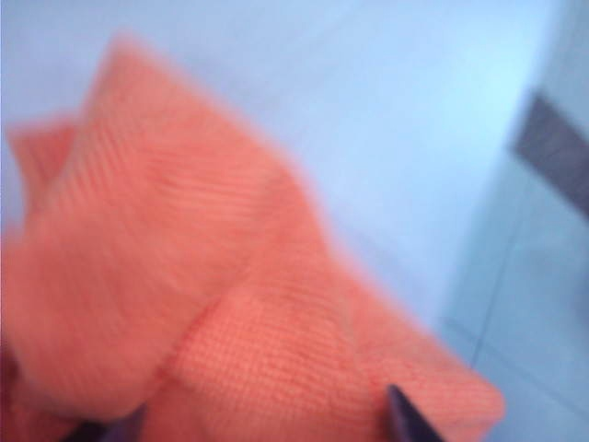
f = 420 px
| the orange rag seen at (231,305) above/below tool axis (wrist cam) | Up 0.4 inches |
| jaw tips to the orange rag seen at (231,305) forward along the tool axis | 0.7 inches |
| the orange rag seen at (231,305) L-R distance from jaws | Left 0.3 inches |
